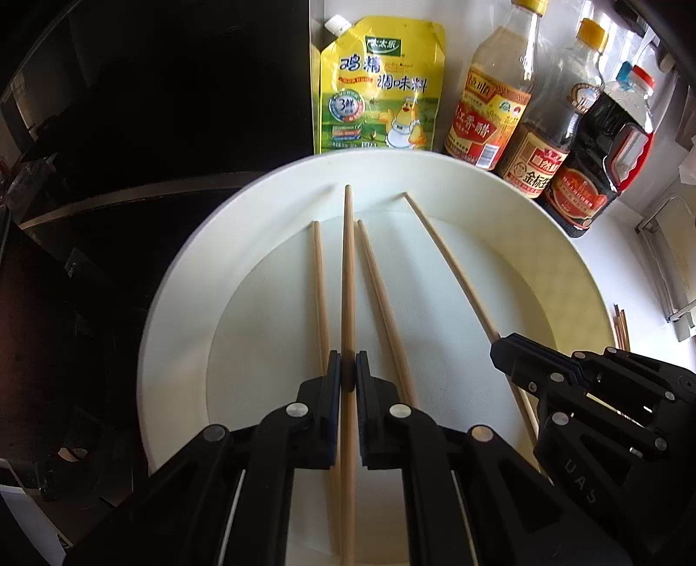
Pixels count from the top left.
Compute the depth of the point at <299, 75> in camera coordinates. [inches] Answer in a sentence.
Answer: The depth of the point at <299, 75> is 6.2 in.
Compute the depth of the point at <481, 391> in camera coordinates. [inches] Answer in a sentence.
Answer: The depth of the point at <481, 391> is 6.0 in.
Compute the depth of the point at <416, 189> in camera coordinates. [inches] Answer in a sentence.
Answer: The depth of the point at <416, 189> is 7.5 in.
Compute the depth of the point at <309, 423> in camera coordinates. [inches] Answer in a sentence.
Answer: The depth of the point at <309, 423> is 3.0 in.
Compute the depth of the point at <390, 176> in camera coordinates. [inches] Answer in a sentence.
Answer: The depth of the point at <390, 176> is 7.2 in.
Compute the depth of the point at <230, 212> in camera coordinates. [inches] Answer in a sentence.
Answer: The depth of the point at <230, 212> is 5.5 in.
